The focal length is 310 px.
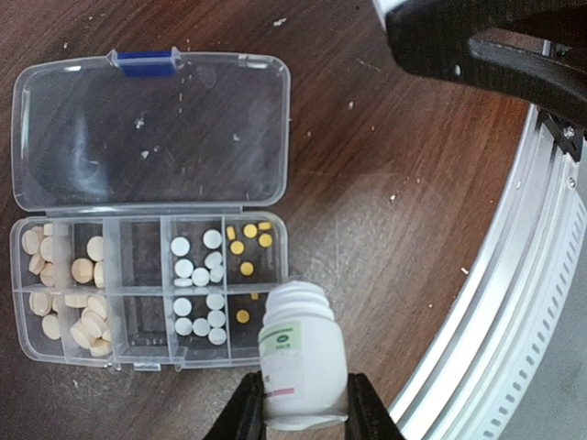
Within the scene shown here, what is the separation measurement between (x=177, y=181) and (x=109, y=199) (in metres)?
0.034

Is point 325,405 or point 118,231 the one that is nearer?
point 325,405

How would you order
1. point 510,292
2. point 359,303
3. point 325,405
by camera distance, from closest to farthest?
point 325,405 → point 359,303 → point 510,292

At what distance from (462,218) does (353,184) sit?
7.7 centimetres

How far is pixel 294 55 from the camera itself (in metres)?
0.150

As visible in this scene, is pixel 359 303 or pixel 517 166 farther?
pixel 517 166

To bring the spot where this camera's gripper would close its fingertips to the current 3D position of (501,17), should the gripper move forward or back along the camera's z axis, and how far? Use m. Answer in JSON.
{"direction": "back", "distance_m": 0.055}

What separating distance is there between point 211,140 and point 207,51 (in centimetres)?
5.1

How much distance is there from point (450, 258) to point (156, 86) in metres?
0.188

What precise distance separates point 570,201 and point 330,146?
0.237 metres

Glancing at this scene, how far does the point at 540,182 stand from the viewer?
197 millimetres

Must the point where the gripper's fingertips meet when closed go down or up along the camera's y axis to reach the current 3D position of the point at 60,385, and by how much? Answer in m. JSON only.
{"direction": "down", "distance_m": 0.028}

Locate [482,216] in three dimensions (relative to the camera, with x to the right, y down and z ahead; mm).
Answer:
(118, -8, 178)

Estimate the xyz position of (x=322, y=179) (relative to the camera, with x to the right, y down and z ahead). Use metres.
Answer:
(0.010, -0.025, 0.151)

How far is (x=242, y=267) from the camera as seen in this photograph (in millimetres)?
137

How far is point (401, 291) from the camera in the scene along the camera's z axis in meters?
0.160

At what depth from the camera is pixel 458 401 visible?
169mm

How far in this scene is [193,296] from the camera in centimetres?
13.2

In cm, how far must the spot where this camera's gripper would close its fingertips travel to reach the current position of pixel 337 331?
2.3

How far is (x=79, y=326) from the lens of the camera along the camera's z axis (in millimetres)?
107

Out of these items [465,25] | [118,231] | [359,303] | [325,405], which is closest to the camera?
[465,25]

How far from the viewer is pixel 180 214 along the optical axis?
4.87 inches

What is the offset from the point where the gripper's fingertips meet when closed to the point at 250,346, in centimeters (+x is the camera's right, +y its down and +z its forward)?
(-2.5, 0.3, 4.4)

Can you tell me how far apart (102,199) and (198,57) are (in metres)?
0.086

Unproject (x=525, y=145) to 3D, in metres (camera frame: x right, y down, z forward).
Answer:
(0.176, -0.066, 0.194)

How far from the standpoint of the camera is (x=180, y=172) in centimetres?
13.4

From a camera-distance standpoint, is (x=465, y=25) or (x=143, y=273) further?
(x=143, y=273)
